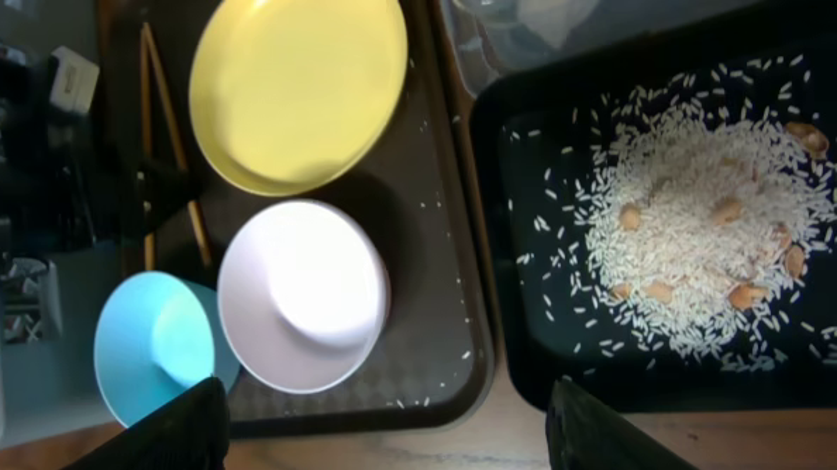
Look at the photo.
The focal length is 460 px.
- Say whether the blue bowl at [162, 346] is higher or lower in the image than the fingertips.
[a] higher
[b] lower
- a
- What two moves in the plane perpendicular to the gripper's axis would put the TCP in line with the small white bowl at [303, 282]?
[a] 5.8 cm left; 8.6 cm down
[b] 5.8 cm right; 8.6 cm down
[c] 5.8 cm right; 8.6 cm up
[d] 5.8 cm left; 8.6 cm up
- a
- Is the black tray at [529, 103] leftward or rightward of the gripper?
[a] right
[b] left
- a
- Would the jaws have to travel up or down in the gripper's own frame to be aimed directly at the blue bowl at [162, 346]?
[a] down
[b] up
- a
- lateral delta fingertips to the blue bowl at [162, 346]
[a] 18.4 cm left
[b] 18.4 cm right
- a
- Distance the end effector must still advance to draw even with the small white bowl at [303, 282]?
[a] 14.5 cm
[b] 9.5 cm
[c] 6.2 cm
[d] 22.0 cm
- d
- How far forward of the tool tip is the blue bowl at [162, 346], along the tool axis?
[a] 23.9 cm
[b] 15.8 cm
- a
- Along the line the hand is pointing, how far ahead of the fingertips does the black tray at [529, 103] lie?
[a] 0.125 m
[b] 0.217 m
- b
